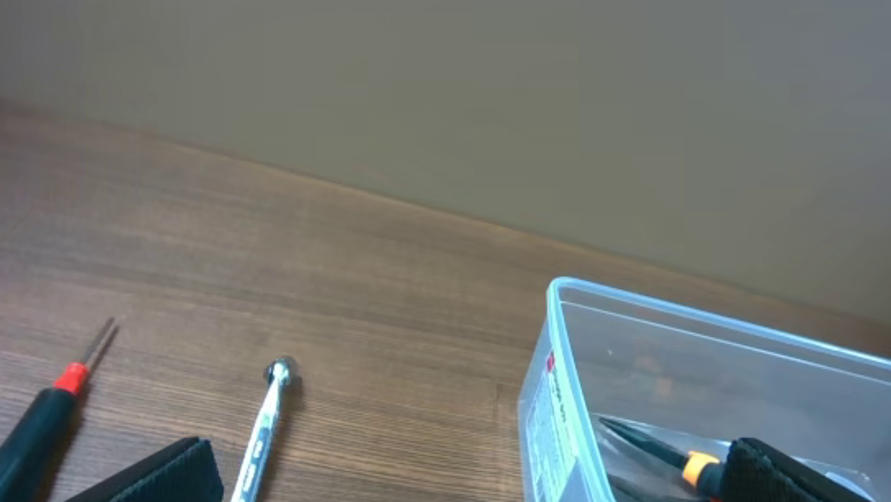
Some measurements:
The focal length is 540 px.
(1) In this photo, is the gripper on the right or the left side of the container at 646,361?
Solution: left
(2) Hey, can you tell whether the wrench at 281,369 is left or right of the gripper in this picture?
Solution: left
